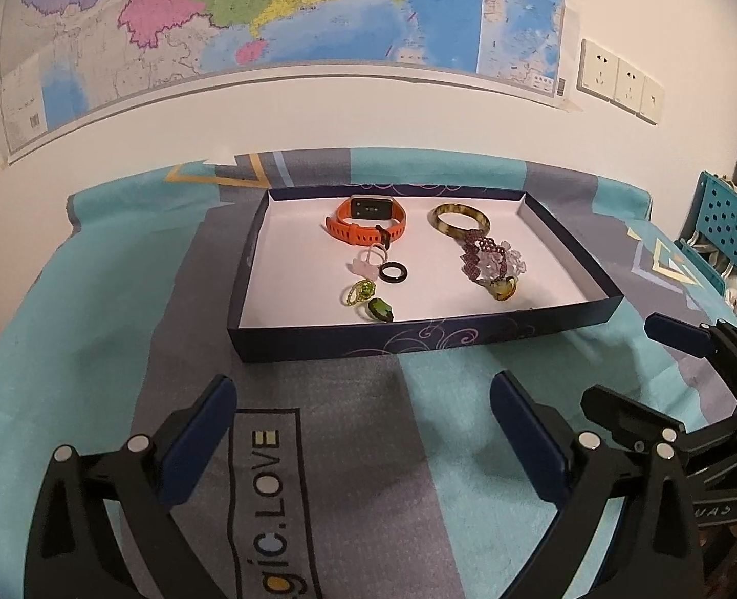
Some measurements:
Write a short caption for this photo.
Jewelry and accessories on display
Can you tell how far the spot at pixel <286, 269> is from the camera? Roughly is fine.
About 250 millimeters from the camera.
Need depth of the dark blue shallow box at <412, 339> from the camera. Roughly is fine.
That's 187 millimeters.
What is the distance between the camera and the spot at pixel <405, 552>? Roughly is fine.
It's roughly 111 millimeters from the lens.
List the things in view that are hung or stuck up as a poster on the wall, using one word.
Map
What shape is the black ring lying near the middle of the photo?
It is a round band with an open hole in the center.
